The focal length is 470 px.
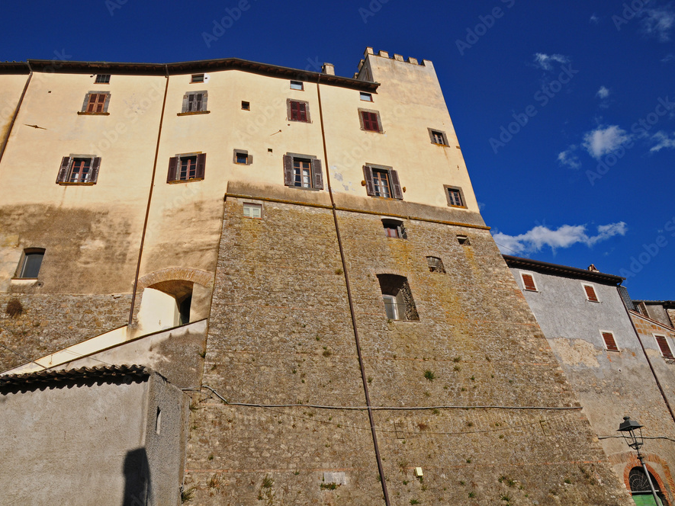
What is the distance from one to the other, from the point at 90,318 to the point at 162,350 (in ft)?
10.2

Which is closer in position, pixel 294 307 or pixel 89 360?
pixel 89 360

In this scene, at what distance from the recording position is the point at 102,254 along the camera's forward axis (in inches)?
548

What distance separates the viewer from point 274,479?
390 inches

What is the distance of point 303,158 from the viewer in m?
17.4

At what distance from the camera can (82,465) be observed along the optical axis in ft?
25.0

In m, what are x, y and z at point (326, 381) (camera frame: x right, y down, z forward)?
(-0.30, 3.26, 11.80)

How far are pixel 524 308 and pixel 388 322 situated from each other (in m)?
5.16

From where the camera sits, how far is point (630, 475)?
50.2ft

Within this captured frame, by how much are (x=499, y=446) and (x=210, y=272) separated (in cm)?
910

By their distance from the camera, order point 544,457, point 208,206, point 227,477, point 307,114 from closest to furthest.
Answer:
point 227,477 → point 544,457 → point 208,206 → point 307,114

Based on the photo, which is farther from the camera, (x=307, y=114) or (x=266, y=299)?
(x=307, y=114)

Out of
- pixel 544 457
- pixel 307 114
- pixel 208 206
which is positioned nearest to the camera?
pixel 544 457

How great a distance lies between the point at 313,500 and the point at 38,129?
1543 centimetres

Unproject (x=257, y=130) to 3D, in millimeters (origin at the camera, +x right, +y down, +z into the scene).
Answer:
(-3020, -4605, 17419)

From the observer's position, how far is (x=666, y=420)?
17.2 metres

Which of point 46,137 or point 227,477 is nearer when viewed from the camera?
point 227,477

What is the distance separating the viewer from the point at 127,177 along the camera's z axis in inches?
617

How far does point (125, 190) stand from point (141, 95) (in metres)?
4.81

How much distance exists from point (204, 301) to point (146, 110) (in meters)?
8.90

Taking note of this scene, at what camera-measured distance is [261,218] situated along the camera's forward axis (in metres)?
15.0

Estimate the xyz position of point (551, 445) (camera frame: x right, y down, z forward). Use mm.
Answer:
(5689, 5138, 12586)

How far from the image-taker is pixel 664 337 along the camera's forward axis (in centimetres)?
2012
